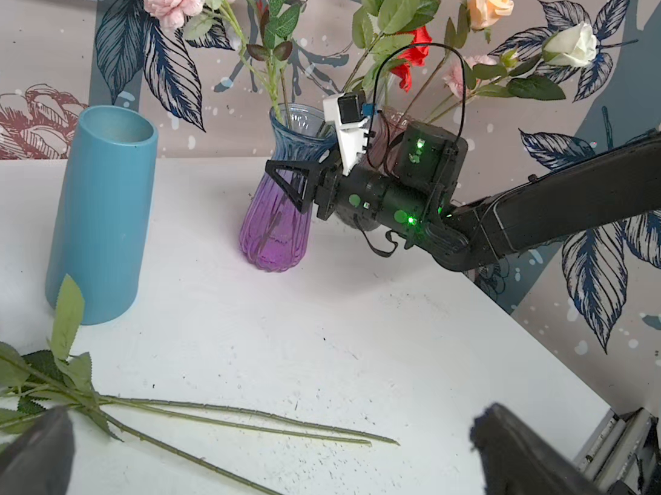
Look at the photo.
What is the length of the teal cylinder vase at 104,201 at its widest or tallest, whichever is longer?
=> 22 cm or so.
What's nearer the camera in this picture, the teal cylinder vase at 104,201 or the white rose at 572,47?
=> The teal cylinder vase.
